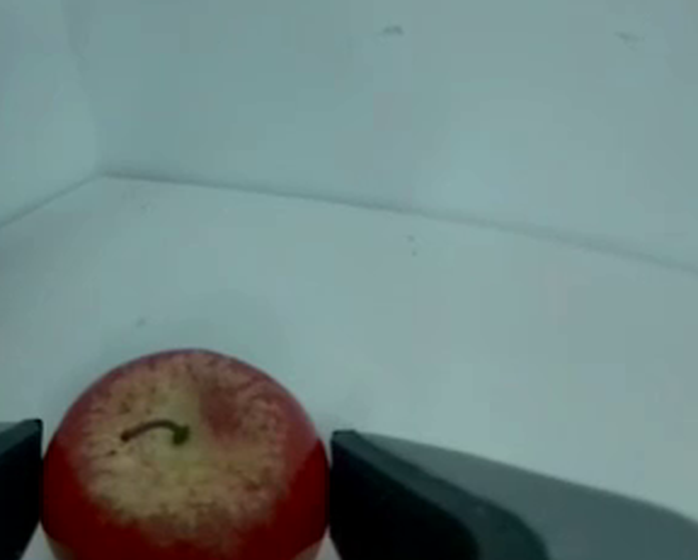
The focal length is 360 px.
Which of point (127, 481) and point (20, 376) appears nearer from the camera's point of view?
point (127, 481)

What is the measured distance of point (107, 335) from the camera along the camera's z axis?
20.0cm

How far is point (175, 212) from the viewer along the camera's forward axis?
33.8 centimetres

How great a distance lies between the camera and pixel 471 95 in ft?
0.911

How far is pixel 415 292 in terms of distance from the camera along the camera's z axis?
0.853 feet

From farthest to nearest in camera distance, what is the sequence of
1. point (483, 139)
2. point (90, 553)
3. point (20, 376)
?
point (483, 139), point (20, 376), point (90, 553)

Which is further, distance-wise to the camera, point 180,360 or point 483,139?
point 483,139

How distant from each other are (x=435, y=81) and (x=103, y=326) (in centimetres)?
30.6

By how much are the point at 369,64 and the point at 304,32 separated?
0.062 meters

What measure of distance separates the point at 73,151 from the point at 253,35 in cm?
31.7

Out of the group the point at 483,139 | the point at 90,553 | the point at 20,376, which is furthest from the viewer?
the point at 483,139

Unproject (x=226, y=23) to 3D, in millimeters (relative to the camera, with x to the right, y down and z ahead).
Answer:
(-94, -241, 284)

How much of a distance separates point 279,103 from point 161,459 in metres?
0.327

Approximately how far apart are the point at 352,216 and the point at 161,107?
253 mm

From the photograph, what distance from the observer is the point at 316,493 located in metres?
0.078

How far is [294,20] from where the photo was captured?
273mm

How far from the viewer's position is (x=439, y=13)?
0.249 m

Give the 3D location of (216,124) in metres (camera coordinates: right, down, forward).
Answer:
(-0.129, -0.165, 0.349)

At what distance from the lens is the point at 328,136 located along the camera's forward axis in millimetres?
327

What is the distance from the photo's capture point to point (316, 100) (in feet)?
1.016

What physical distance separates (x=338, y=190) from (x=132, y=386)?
306mm

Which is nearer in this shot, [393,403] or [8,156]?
[393,403]

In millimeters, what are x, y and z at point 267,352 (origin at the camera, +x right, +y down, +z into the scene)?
(-44, 42, 208)
